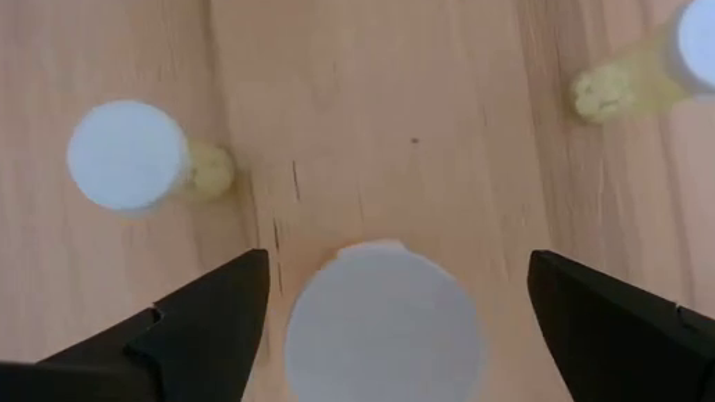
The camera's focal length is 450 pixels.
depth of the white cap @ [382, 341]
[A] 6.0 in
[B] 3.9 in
[B]
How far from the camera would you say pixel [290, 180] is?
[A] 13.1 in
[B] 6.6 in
[B]
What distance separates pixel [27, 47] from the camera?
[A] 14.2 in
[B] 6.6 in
[B]
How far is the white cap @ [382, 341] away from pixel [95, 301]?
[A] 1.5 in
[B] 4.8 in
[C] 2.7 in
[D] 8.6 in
[B]
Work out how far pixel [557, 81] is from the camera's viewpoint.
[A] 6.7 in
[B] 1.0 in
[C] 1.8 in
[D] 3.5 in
[A]
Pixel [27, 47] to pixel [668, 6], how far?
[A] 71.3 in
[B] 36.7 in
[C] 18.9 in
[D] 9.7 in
[D]
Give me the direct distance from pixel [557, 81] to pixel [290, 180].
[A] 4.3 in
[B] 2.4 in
[A]
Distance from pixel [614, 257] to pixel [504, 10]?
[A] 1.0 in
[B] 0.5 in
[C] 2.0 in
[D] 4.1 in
[D]
